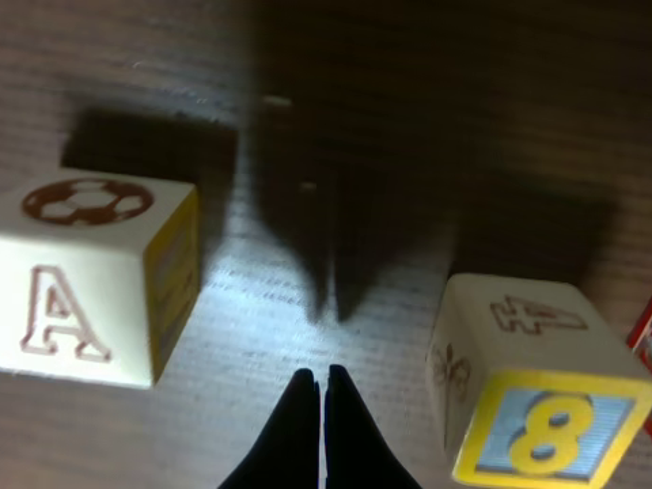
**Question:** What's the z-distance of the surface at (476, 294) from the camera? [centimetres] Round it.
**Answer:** 9 centimetres

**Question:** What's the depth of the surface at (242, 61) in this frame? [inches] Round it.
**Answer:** 3 inches

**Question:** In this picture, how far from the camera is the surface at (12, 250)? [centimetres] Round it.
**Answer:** 7 centimetres

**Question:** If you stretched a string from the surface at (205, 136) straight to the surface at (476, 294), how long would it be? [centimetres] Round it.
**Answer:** 6 centimetres

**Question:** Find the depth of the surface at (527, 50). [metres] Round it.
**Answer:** 0.08 metres

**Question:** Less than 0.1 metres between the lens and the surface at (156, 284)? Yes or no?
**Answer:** yes

